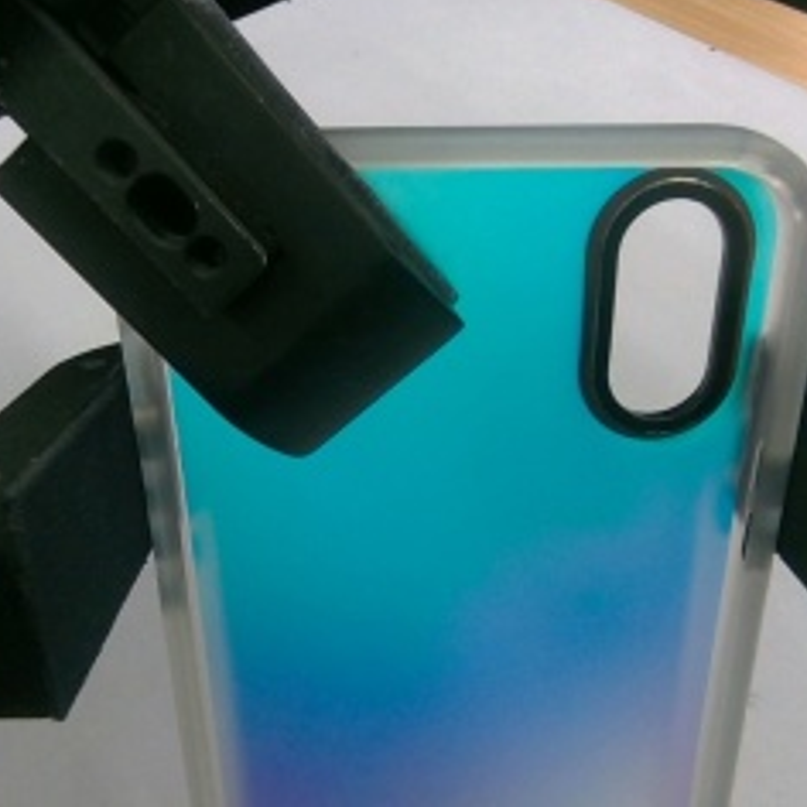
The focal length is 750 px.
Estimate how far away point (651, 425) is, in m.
0.076
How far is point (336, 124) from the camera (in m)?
0.353
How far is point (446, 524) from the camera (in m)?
0.080
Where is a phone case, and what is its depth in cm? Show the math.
Position in the image: (463, 593)
Endpoints: (145, 466), (784, 466)
Size in pixels = 784 - 145 = 639 px
Physical size ≈ 6.9 cm
Depth = focal length · physical size / size in pixels = 750 · 6.9 / 639 = 8.1 cm
